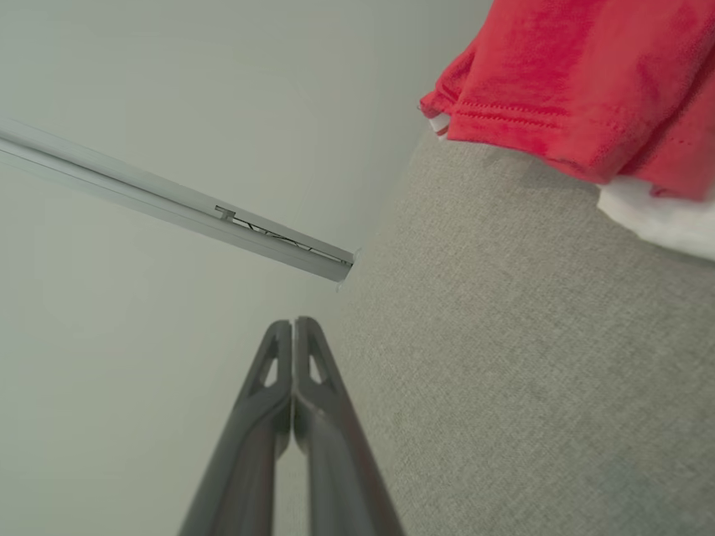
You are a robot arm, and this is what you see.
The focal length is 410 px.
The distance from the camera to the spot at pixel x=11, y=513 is 80.5 cm.
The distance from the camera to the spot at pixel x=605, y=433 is 15.4 cm.
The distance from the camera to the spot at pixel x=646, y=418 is 14.5 cm.
